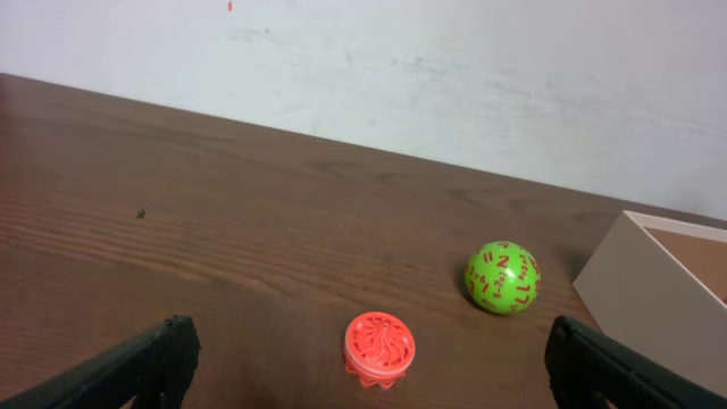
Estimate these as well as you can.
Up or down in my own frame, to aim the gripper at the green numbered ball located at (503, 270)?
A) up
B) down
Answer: B
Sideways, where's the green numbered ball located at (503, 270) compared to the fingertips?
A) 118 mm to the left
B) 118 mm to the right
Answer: B
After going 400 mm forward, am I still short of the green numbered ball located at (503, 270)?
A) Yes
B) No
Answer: B
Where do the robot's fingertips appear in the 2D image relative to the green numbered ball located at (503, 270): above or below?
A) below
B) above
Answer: A
